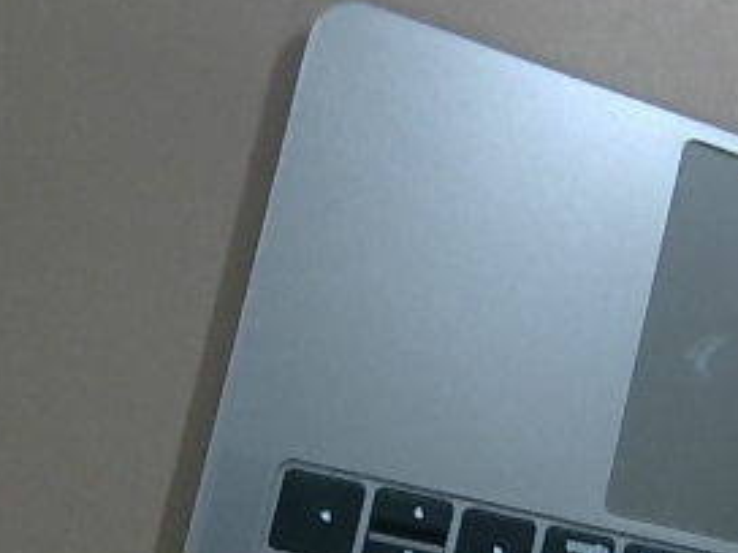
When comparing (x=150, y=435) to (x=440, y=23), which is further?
(x=440, y=23)

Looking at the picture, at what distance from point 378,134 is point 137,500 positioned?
88mm

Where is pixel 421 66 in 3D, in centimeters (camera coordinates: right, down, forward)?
(1.1, -4.3, 26.6)

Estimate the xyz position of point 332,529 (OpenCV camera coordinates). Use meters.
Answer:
(-0.008, 0.051, 0.253)

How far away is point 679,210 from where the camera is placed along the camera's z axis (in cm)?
27.7

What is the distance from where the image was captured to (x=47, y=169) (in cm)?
25.4

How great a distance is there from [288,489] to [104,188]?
2.70 inches

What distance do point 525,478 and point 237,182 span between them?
3.34 inches

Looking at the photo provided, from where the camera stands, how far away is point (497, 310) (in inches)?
10.45

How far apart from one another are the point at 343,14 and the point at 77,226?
0.221 ft

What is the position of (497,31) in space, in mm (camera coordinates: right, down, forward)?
(28, -53, 278)

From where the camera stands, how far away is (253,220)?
0.860 ft

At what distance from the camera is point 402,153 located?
0.264m

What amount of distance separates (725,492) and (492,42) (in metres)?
0.112

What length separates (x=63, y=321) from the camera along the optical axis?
252 millimetres

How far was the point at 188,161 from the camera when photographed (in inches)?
10.24

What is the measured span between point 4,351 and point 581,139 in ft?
0.410

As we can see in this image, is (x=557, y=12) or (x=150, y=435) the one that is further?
(x=557, y=12)

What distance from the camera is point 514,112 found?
270mm

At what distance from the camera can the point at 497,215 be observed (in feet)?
0.877
